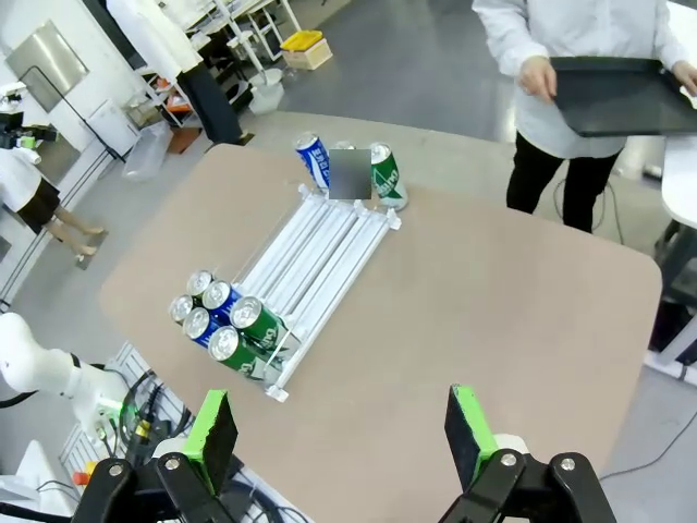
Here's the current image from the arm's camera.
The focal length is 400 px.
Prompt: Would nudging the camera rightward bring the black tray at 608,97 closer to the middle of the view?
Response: yes

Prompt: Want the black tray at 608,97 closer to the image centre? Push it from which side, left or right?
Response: right

